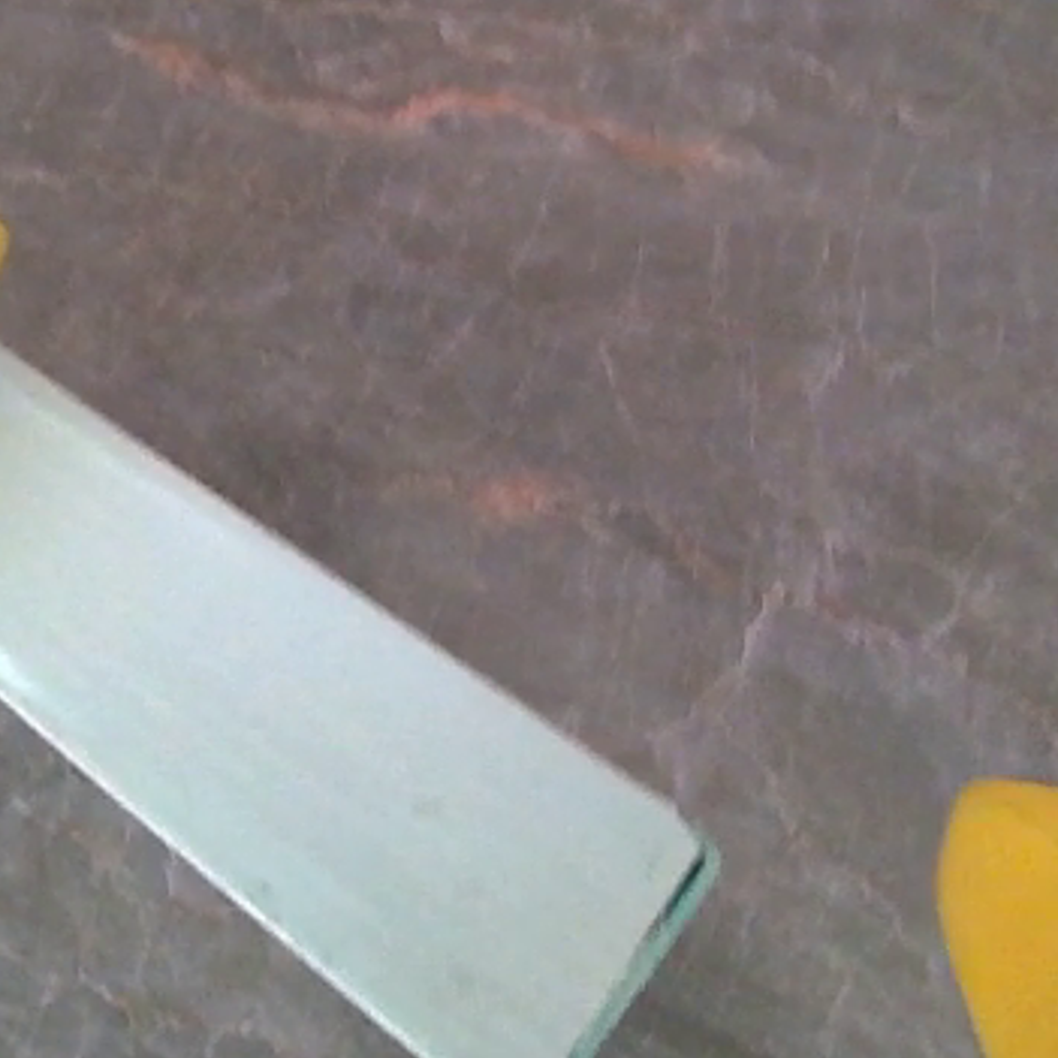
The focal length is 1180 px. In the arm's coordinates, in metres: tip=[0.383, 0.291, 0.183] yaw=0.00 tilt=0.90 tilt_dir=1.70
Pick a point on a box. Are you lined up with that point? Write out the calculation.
Box: pixel (251, 730)
Going straight down, the gripper lands at: (459, 884)
Offset right in the image ≈ -0.027 m
Offset up in the image ≈ 0.019 m
Image right, in the arm's axes = (cos(yaw), sin(yaw)) = (cos(0.00), sin(0.00)) = (1.000, 0.000)
Image up, in the arm's axes = (-sin(yaw), cos(yaw)) = (0.000, 1.000)
Move = offset right · image right + offset up · image up = -0.027 · (1.000, 0.000) + 0.019 · (0.000, 1.000) = (-0.027, 0.019) m
Goal = tip + move = (0.383, 0.291) + (-0.027, 0.019) = (0.356, 0.310) m
Length of the move = √((-0.027)² + 0.019²) = 0.033 m
Lined up (within 0.02 m)? 0.033 ≥ 0.02, so no
